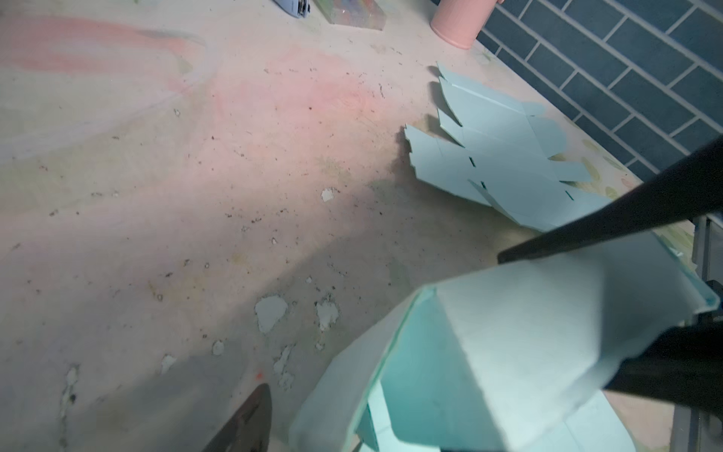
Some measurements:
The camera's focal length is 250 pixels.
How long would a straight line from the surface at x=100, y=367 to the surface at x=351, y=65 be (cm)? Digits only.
36.6
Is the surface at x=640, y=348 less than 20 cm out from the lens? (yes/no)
yes
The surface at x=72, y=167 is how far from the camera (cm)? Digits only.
16.4
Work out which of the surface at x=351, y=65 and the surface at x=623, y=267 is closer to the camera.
surface at x=623, y=267
